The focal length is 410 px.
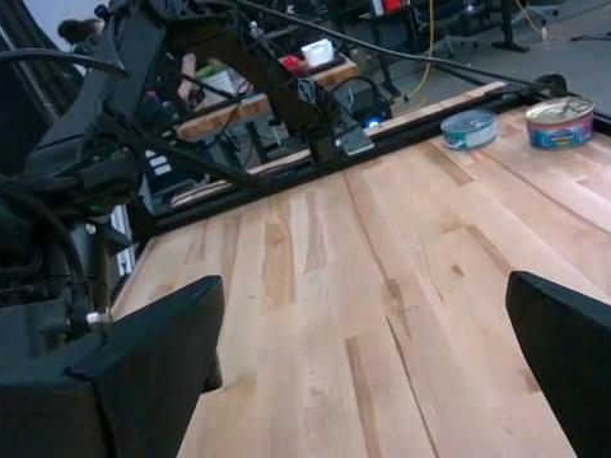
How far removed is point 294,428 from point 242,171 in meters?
0.52

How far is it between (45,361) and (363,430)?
28.1cm

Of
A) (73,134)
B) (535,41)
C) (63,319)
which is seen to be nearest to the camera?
(63,319)

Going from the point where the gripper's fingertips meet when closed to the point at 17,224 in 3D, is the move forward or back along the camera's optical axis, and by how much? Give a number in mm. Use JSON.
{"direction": "forward", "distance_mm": 144}

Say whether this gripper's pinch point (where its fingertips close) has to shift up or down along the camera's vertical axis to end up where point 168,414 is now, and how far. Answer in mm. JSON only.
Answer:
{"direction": "down", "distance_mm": 17}

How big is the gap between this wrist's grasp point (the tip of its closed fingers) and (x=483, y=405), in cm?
23.1

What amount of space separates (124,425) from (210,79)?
204.1 centimetres

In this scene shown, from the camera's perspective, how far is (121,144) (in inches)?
12.76

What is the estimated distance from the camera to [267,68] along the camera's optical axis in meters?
0.57

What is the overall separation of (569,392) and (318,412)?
0.28 m

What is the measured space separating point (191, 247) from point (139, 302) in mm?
129

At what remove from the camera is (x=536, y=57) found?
3731mm

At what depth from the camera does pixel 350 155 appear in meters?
0.73

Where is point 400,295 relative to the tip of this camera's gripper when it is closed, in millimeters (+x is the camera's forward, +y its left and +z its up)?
(303, -76, -49)

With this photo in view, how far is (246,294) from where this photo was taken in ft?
1.69

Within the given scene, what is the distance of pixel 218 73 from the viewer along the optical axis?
6.365 ft

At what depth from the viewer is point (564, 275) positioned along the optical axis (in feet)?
1.16

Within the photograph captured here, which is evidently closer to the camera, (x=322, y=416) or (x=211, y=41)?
(x=322, y=416)

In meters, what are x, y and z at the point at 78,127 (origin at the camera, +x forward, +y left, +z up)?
(0.321, 0.168, 0.075)

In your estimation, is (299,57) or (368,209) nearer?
(368,209)

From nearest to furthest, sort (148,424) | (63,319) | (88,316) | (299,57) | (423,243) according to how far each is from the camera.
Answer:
(148,424) → (63,319) → (88,316) → (423,243) → (299,57)

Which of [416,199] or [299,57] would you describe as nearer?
[416,199]

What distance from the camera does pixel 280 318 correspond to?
1.477 ft

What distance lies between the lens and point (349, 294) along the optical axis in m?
0.44

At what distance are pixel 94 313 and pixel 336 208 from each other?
420mm

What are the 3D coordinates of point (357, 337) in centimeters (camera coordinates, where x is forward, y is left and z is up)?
(38.5, -4.8, -10.1)

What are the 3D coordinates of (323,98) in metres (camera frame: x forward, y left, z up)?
(0.693, -0.032, 0.218)
